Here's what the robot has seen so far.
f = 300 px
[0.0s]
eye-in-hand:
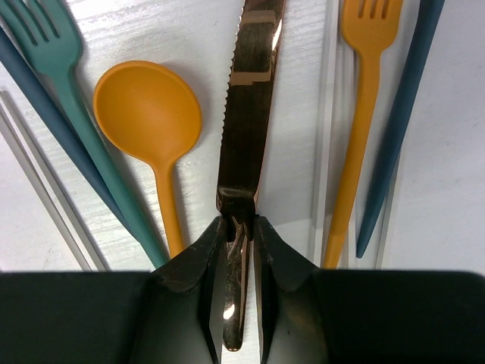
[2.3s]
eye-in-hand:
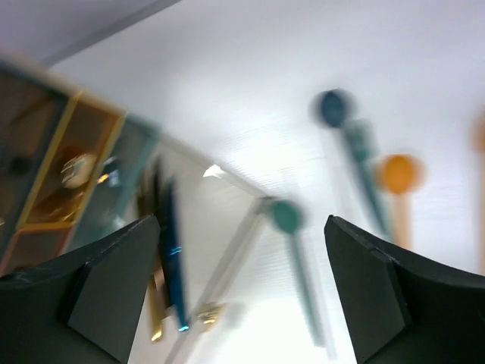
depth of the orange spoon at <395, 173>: 33.3 cm.
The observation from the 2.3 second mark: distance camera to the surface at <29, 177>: 32.7 cm.
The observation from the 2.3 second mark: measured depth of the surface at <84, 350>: 8.2 cm.
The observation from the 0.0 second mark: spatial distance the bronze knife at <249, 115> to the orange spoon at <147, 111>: 4.0 cm.
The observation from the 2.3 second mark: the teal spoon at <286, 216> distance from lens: 37.4 cm.
